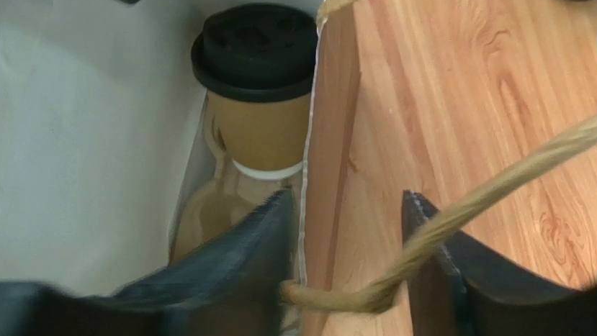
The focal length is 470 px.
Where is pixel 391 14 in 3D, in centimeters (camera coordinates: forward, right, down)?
(41.1, 8.5, -14.0)

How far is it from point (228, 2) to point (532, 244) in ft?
1.029

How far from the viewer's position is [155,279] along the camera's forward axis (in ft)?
0.277

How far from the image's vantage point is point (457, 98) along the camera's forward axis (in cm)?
40.1

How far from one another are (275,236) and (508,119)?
1.136ft

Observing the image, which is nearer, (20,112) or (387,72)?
(20,112)

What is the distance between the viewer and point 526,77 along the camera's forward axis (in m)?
0.399

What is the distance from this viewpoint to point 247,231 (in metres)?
0.110

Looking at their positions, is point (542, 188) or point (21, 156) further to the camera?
point (542, 188)

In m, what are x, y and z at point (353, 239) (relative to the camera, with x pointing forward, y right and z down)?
(0.394, 0.048, 0.060)

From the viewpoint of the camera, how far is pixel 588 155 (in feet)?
1.281

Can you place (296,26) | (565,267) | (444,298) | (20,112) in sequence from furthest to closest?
1. (565,267)
2. (296,26)
3. (20,112)
4. (444,298)

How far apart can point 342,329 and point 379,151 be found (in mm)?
152

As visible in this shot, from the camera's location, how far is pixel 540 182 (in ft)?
1.280

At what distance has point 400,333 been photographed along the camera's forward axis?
0.384 m

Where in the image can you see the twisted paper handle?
(543, 151)

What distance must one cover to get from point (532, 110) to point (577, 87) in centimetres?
4.9

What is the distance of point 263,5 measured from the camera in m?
0.278
